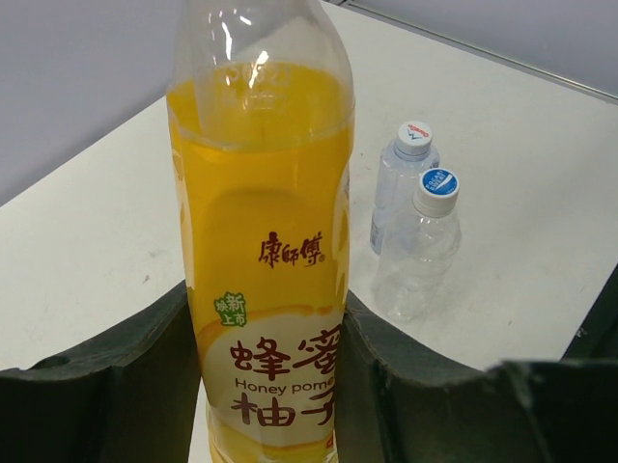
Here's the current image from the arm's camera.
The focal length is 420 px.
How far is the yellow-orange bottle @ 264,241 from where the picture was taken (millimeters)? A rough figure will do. 85 millimetres
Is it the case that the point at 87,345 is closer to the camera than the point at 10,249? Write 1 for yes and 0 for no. 1
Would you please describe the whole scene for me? A bottle of yellow-orange drink with Chinese writing on its label stands upright in the foreground, between the dark fingers of a gripper. Behind it, two clear bottles with white caps stand on a pale surface. A grey area is visible beyond the edge of the surface.
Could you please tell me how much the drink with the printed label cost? Sorry, the photo can't show that.
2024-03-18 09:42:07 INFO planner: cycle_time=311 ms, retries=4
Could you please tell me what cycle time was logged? The logged cycle time was 311 ms.
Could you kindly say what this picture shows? It shows a bottle of yellow-orange drink between dark gripper fingers, with two clear bottles on a pale surface behind it.
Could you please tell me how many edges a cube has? Twelve edges.
